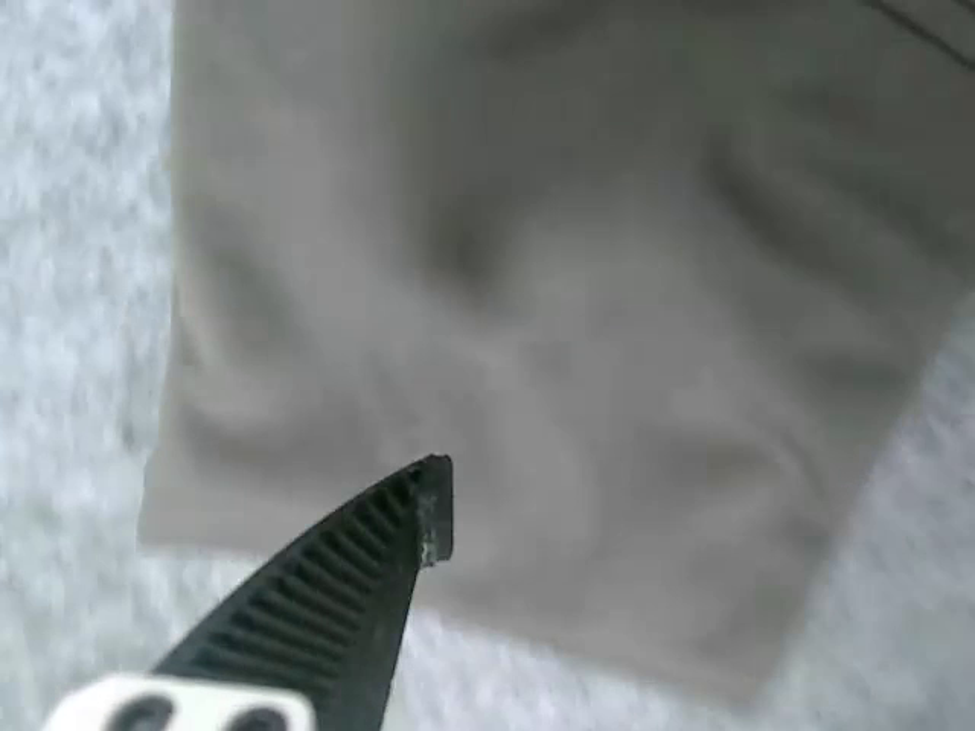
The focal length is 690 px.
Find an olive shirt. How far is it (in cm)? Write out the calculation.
Location: (579, 306)
Opposite edges: (174, 310), (926, 360)
Size in pixels = √((926 - 174)² + (360 - 310)²) = 754 px
Actual size ≈ 18.3 cm
Depth = focal length × actual size / size in pixels = 690 × 18.3 / 754 = 16.7 cm
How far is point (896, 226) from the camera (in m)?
0.15
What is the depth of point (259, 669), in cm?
8.1
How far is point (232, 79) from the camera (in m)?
0.15
